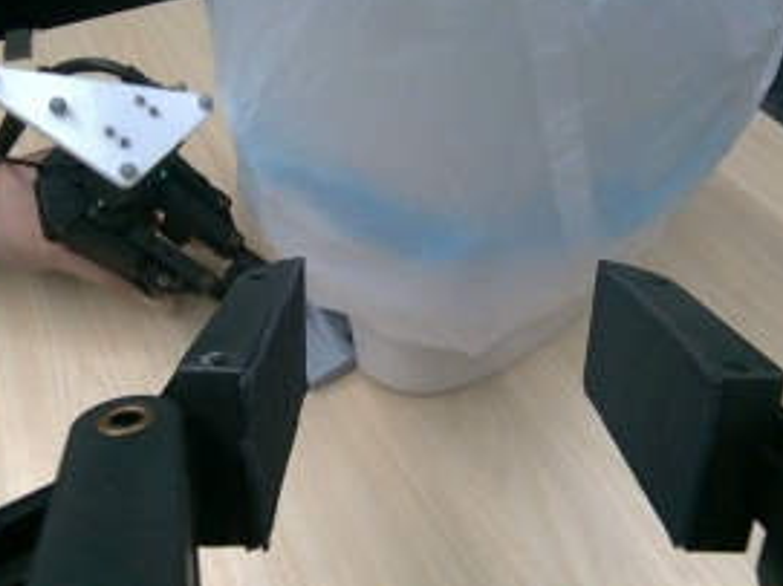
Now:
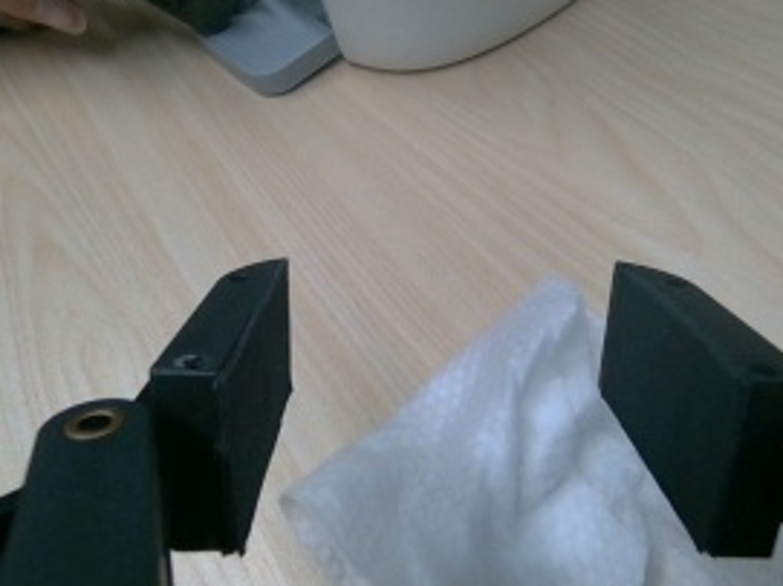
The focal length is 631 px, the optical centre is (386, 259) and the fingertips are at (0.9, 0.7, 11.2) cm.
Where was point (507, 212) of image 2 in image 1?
[456, 541]
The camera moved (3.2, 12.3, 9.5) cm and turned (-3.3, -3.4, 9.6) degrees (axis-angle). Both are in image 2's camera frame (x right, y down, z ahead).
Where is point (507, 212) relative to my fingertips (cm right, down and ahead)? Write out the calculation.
Match in image 1: (456, 541)
Lens distortion: small
Corrected for the turn = (456, 541) rotated by (3.3, 3.4, -9.6) degrees = (535, 483)
Shift in y = 483 − 212 = 271 px
Pixels from centre = 483 − 259 = 224 px
Depth = (focal length × move down − pixels from centre × move ahead) / shift = (631 × 12.3 − 224 × 9.5) / 271 = (7761.3 − 2128) / 271 = 5633.3 / 271 = 20.8 cm
Right of the camera = (x − centre x) × depth / focal length = (507 − 386) × 20.8 / 631 = 4.0 cm
Down from the camera = (y − centre y) × depth / focal length = (212 − 259) × 20.8 / 631 = -1.5 cm
Offset = (right, down, depth) − fingertips = (4.0, -1.5, 20.8) − (0.9, 0.7, 11.2) = (3.1, -2.2, 9.6) cm
Would the fingertips close on that exact spot? no
